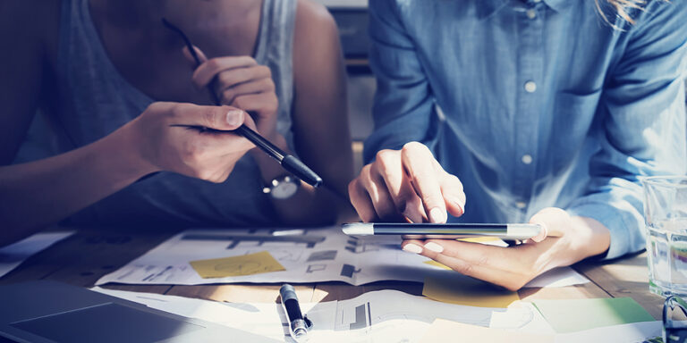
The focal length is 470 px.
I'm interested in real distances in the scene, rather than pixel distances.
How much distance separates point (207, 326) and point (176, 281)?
15 centimetres

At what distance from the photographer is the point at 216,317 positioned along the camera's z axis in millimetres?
445

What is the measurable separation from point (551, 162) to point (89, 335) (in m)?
0.72

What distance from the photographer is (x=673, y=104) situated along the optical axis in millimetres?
667

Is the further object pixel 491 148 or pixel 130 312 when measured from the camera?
pixel 491 148

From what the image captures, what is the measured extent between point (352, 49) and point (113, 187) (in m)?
0.51

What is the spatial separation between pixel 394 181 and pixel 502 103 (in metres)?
0.36

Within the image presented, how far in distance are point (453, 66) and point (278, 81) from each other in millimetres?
302

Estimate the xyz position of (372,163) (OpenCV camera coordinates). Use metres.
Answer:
(0.04, -0.01, 0.60)

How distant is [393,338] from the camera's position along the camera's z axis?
389 millimetres

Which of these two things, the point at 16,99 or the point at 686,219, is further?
the point at 16,99

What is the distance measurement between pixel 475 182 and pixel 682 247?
17.0 inches

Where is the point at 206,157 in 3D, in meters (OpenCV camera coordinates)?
(-0.19, -0.02, 0.65)

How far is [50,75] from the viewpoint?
76cm

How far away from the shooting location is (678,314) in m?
0.36

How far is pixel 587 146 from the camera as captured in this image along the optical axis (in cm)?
80

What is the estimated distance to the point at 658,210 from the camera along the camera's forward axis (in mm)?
465

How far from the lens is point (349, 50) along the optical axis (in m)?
0.95

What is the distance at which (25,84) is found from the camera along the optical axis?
0.74 meters

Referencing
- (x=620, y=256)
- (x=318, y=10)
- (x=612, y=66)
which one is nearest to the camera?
(x=620, y=256)

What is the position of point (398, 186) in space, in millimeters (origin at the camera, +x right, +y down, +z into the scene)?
(63, 17, 539)

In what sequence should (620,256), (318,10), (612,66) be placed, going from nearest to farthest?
(620,256) < (612,66) < (318,10)

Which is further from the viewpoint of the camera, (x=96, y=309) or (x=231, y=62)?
(x=231, y=62)
